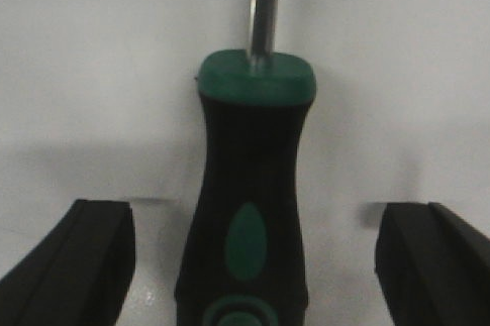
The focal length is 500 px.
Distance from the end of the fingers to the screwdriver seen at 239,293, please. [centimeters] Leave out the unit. 1.5
